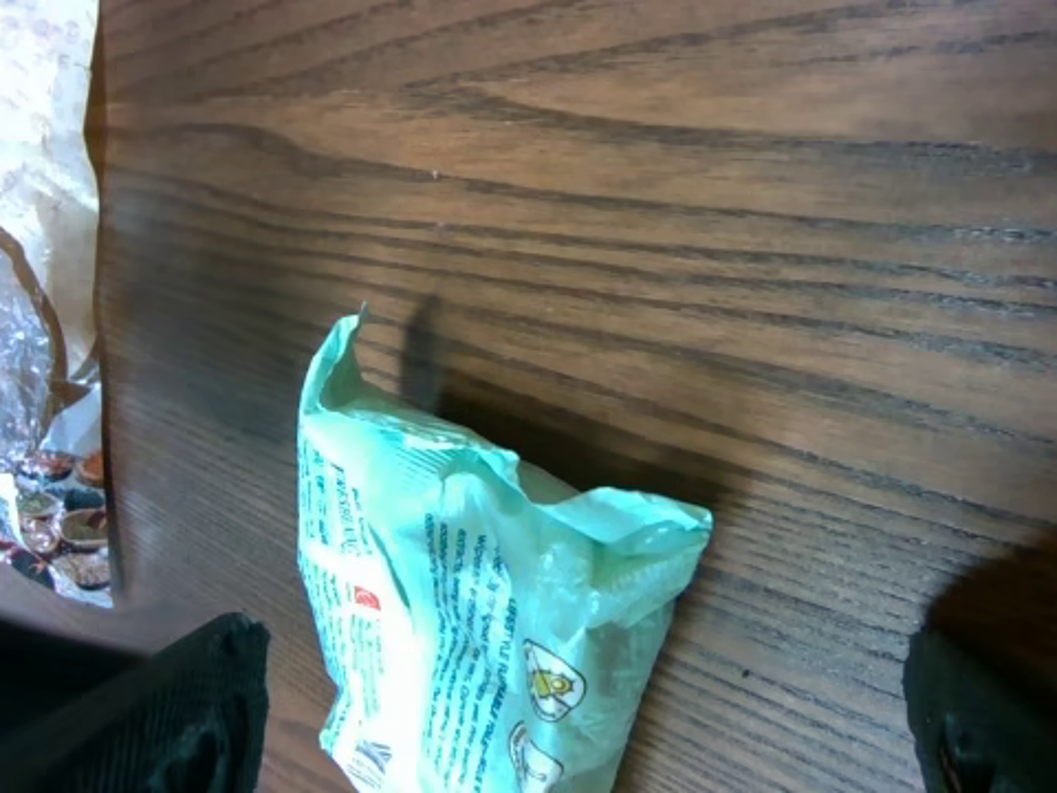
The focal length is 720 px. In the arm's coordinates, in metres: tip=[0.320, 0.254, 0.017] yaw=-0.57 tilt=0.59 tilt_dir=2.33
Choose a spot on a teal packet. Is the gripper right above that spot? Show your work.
Teal packet: pixel (494, 580)
Going straight down, the gripper lands at: (651, 609)
Offset right in the image: about -0.022 m
Offset up in the image: about 0.001 m
Image right, in the arm's axes = (cos(yaw), sin(yaw)) = (cos(-0.57), sin(-0.57)) = (0.842, -0.540)
Image up, in the arm's axes = (-sin(yaw), cos(yaw)) = (0.540, 0.842)
Move = offset right * image right + offset up * image up = -0.022 * (0.842, -0.540) + 0.001 * (0.540, 0.842) = (-0.018, 0.013) m
Target = tip + move = (0.320, 0.254) + (-0.018, 0.013) = (0.302, 0.267) m
Length of the move = sqrt((-0.018)^2 + 0.013^2) = 0.022 m
Lined up (within 0.02 m)? 0.022 >= 0.02, so no
